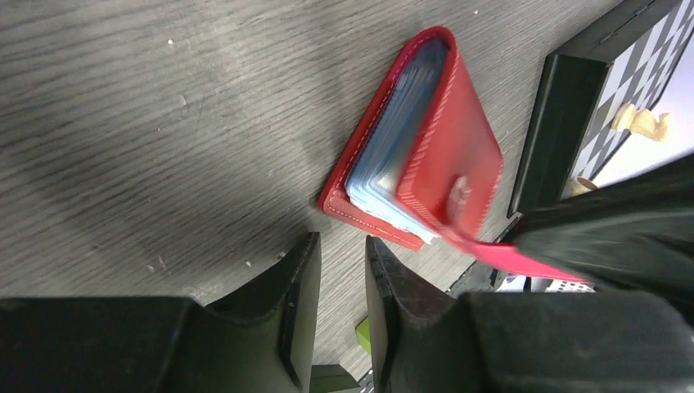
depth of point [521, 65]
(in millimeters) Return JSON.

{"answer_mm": 221}

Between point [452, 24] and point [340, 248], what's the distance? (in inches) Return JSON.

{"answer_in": 4.5}

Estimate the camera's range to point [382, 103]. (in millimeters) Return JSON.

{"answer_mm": 136}

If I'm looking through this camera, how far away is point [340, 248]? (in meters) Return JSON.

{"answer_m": 0.170}

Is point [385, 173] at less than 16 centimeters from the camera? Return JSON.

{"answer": true}

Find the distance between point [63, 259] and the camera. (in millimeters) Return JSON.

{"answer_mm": 87}

